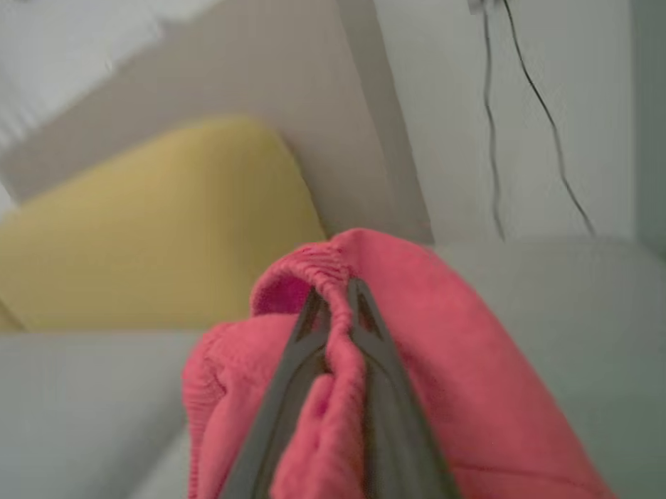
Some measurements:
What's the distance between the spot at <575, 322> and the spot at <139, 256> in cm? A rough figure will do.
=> Best guess: 75 centimeters.
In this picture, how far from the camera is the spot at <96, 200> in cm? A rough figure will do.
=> About 76 centimeters.
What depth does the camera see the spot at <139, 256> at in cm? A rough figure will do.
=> Maybe 72 centimeters.
